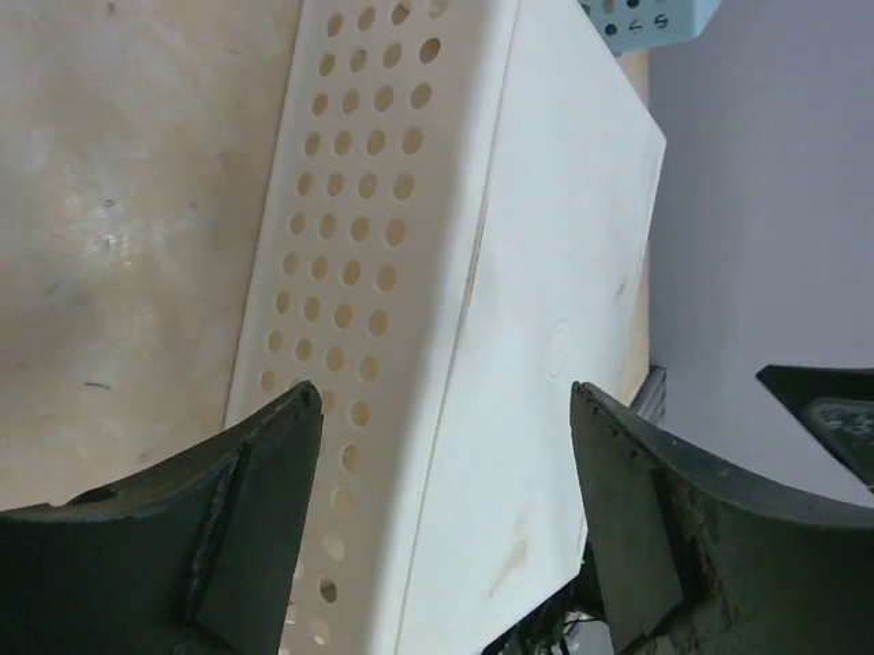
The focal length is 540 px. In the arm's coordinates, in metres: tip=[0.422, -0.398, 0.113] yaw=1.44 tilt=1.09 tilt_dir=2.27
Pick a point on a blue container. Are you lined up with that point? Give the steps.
Blue container: at (630, 26)
Where the gripper would land if lowered straight down: (419, 390)
Offset right in the picture ≈ 0.248 m
Offset up in the picture ≈ 0.179 m
Picture right, in the arm's axes = (cos(yaw), sin(yaw)) = (cos(1.44), sin(1.44)) = (0.130, 0.991)
Picture up, in the arm's axes = (-sin(yaw), cos(yaw)) = (-0.991, 0.130)
Move = offset right * picture right + offset up * picture up = 0.248 * (0.130, 0.991) + 0.179 * (-0.991, 0.130) = (-0.145, 0.269) m
New position = tip + move = (0.422, -0.398) + (-0.145, 0.269) = (0.277, -0.129) m
Length of the move = sqrt((-0.145)^2 + 0.269^2) = 0.306 m
Lined up (within 0.02 m)? 0.306 >= 0.02, so no
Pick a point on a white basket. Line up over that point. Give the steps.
White basket: at (469, 150)
Where the gripper would land if lowered straight down: (419, 390)
Offset right in the picture ≈ 0.015 m
Offset up in the picture ≈ 0.069 m
Picture right, in the arm's axes = (cos(yaw), sin(yaw)) = (cos(1.44), sin(1.44)) = (0.130, 0.991)
Picture up, in the arm's axes = (-sin(yaw), cos(yaw)) = (-0.991, 0.130)
Move = offset right * picture right + offset up * picture up = 0.015 * (0.130, 0.991) + 0.069 * (-0.991, 0.130) = (-0.066, 0.024) m
New position = tip + move = (0.422, -0.398) + (-0.066, 0.024) = (0.356, -0.374) m
Length of the move = sqrt((-0.066)^2 + 0.024^2) = 0.070 m
Lined up already (within 0.02 m)? 0.070 >= 0.02, so no
